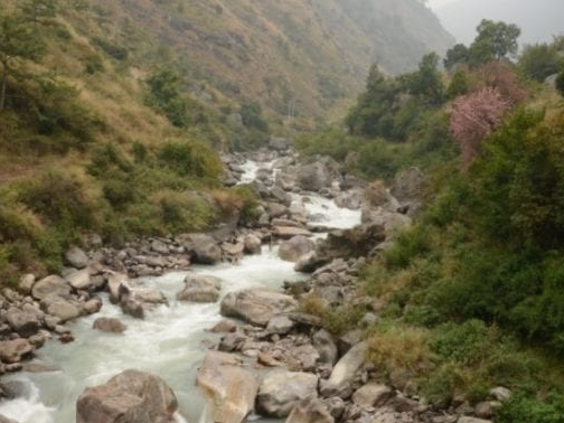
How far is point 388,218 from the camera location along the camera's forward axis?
1247 inches

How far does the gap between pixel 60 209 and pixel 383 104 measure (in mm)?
42496

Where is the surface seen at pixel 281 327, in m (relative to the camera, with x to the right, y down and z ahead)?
(0.02, 4.00, 21.06)

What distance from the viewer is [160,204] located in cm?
3418

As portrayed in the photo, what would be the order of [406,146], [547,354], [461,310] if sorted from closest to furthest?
[547,354] < [461,310] < [406,146]

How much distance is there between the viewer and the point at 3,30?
112 ft

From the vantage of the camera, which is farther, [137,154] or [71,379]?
[137,154]

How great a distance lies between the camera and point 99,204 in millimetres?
30748

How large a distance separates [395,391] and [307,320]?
5.36 metres

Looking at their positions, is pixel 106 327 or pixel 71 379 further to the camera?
pixel 106 327

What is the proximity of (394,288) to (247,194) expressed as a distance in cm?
1935

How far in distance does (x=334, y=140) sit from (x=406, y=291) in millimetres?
44740

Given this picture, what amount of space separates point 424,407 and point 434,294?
493 cm

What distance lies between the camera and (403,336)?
58.1 ft

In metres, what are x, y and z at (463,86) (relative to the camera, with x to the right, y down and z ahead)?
(14.11, -9.65, 46.42)

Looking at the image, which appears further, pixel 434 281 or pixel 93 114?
pixel 93 114

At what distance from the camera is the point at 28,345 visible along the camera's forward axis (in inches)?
755

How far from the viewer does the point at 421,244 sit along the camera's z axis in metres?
23.9

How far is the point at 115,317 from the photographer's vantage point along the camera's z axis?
22689 millimetres

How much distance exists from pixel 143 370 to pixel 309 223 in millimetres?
22551

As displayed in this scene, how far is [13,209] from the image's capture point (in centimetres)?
2588

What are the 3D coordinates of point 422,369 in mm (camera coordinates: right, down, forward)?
(3893, 4387, 16413)

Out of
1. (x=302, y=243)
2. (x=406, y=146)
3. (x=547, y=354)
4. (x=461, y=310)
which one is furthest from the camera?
(x=406, y=146)
